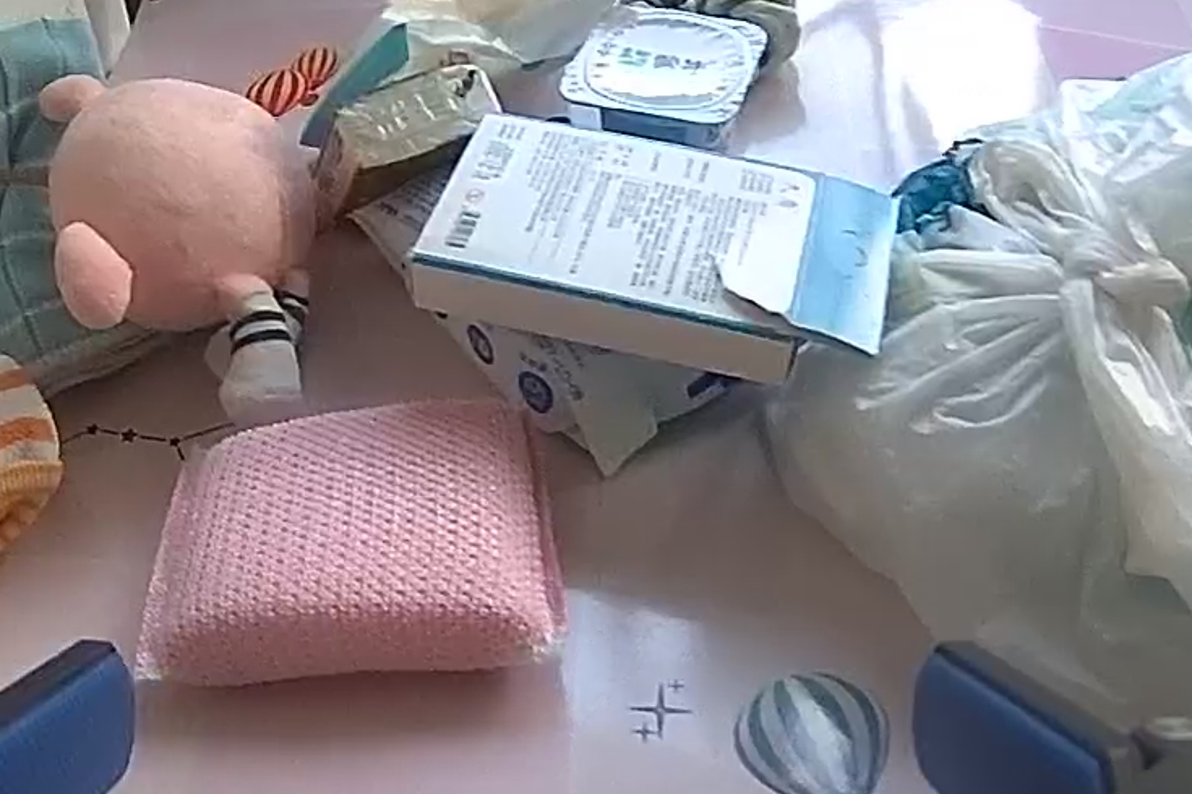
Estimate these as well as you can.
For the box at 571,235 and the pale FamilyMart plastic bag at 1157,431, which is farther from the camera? The box
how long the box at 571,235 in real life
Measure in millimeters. 134mm
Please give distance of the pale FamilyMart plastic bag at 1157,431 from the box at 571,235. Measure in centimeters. 17.2cm
